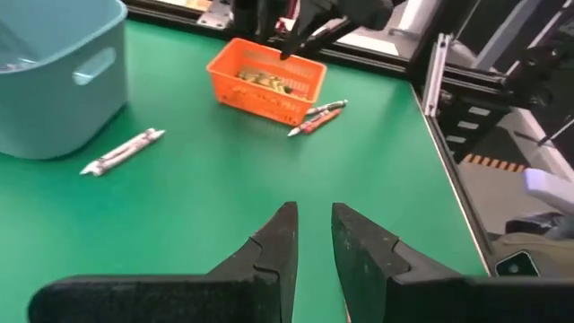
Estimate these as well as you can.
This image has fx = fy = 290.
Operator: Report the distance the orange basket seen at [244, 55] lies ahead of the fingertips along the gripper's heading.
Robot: Roughly 40.3 centimetres
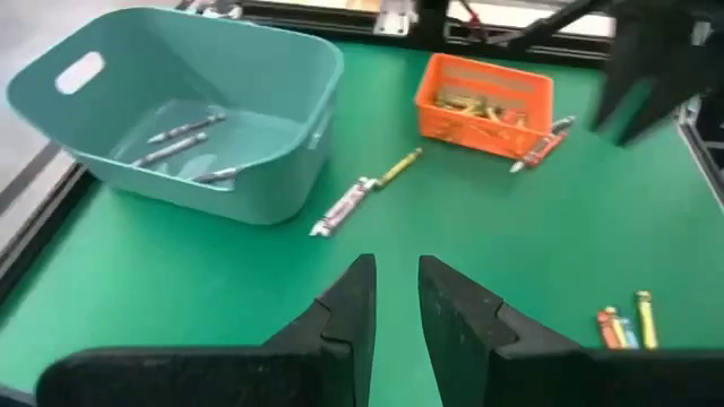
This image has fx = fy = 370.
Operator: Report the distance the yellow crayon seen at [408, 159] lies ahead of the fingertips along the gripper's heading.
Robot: Roughly 33.1 centimetres
